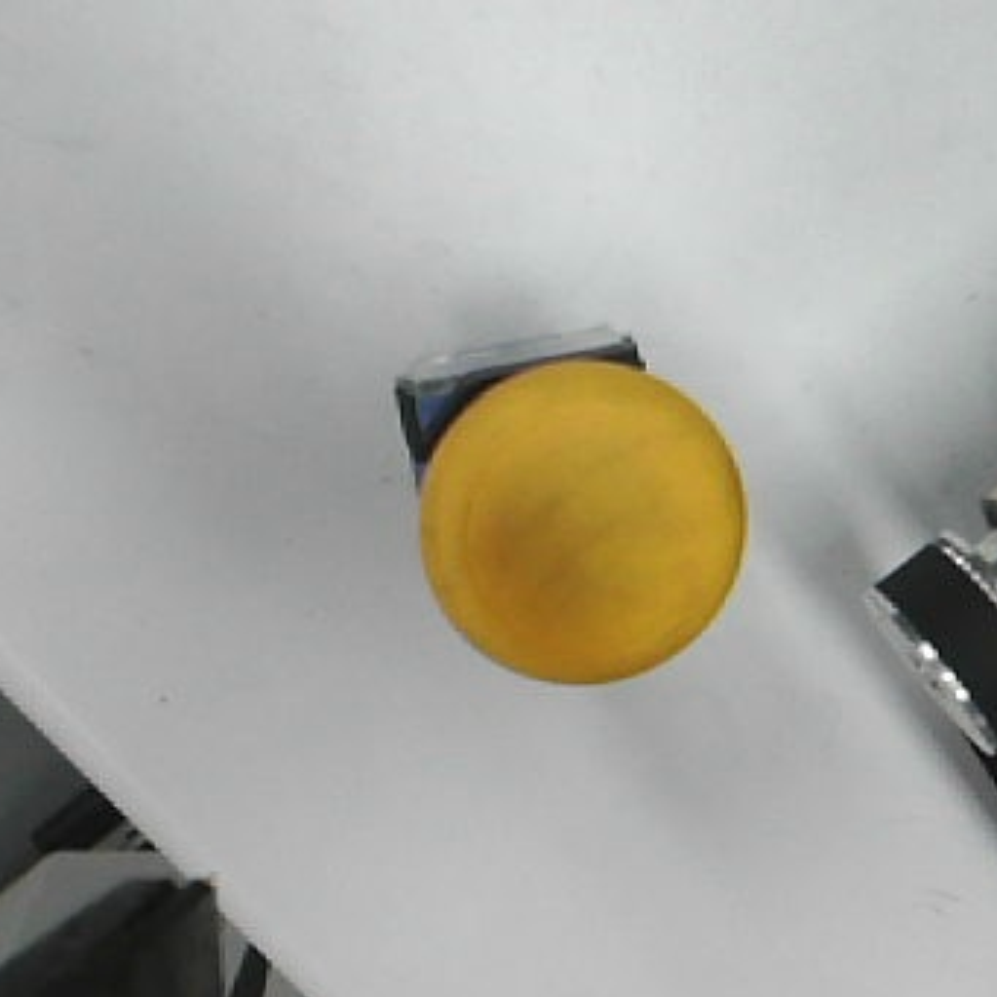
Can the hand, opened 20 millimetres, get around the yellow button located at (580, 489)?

nope

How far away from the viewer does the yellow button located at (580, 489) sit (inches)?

6.4

